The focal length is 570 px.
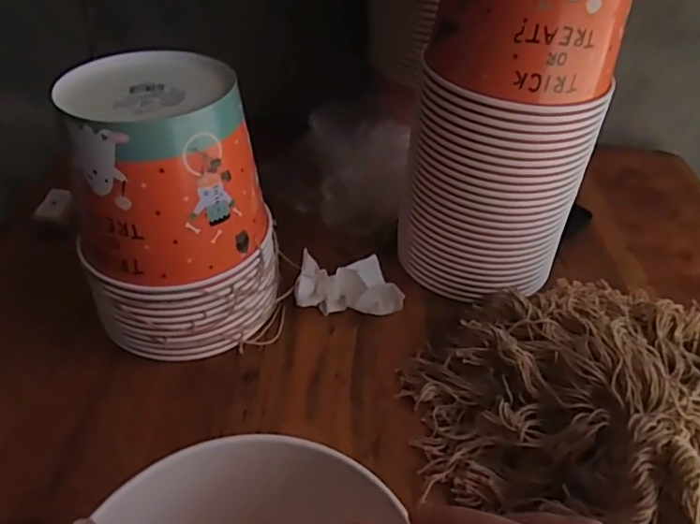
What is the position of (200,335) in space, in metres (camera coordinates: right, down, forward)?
(-0.127, 0.062, 0.486)

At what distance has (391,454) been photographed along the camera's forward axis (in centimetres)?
44.0

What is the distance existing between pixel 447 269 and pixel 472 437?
181mm

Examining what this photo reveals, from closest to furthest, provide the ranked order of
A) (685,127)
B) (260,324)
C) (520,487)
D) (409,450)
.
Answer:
(520,487)
(409,450)
(260,324)
(685,127)

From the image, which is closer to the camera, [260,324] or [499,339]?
[499,339]

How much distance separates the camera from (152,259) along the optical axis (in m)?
0.433

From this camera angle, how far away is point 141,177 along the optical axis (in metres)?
0.395

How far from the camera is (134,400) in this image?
1.535 feet

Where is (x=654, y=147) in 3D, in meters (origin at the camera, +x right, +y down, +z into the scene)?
(0.449, -0.169, 0.847)

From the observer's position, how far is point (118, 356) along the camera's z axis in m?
0.498

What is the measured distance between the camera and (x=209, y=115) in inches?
15.73

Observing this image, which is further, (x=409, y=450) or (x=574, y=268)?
(x=574, y=268)

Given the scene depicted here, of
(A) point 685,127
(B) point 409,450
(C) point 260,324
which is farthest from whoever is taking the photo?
(A) point 685,127

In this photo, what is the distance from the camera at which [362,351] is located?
51.6 cm

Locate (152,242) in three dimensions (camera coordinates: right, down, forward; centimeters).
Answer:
(-14.6, -1.4, 42.5)

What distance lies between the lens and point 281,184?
70.1 cm

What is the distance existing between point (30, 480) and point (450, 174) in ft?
1.361

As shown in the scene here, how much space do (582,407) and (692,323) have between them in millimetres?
138

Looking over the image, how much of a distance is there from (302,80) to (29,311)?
0.479 meters

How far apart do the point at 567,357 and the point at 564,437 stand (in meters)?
0.061

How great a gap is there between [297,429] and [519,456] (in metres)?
0.169

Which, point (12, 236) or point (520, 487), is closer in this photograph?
point (520, 487)

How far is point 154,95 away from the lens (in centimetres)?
42.4
